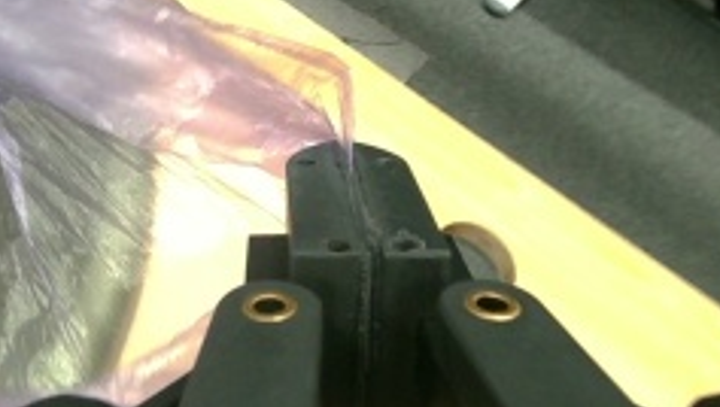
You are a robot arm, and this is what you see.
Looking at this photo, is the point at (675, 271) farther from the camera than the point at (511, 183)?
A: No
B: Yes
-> B
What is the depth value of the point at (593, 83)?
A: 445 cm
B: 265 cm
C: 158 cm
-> C
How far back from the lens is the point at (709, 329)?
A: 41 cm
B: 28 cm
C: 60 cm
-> A
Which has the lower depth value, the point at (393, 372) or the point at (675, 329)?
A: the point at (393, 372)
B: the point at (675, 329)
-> A
